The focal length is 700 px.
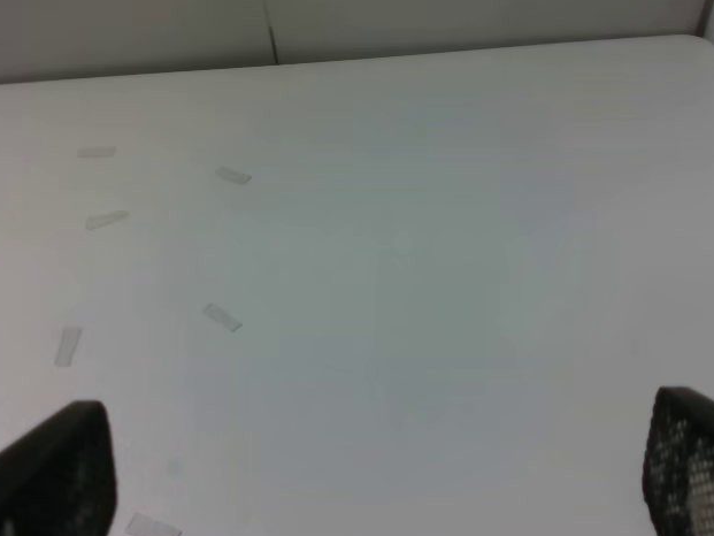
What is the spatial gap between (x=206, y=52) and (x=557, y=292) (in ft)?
1.38

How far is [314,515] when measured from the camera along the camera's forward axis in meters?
0.38

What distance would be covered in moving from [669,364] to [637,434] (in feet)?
0.18

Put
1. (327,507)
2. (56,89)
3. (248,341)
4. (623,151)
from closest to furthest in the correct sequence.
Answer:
1. (327,507)
2. (248,341)
3. (623,151)
4. (56,89)

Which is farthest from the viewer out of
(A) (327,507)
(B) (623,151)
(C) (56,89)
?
(C) (56,89)

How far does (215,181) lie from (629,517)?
382 millimetres

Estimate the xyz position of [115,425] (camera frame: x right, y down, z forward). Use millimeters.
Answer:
(-145, 94, 424)

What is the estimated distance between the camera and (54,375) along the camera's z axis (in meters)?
0.45

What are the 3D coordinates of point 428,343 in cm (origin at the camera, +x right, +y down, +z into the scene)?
(4.6, 4.9, 45.1)

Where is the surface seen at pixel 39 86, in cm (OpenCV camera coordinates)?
(-30.4, -17.4, 67.8)

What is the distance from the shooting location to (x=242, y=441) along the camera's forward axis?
0.41 m

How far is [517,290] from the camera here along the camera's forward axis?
1.563ft

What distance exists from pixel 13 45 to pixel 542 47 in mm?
502

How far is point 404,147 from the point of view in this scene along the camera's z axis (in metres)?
0.58

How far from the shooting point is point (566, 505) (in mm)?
377

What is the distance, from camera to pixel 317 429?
1.360 ft

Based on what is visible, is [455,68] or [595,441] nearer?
[595,441]

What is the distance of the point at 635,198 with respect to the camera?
52.9 centimetres

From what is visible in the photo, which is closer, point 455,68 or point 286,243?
point 286,243

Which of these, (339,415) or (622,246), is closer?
(339,415)

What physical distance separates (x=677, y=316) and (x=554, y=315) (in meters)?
0.08

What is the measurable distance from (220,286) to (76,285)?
103 mm

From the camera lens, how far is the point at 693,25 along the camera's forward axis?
67.8 centimetres
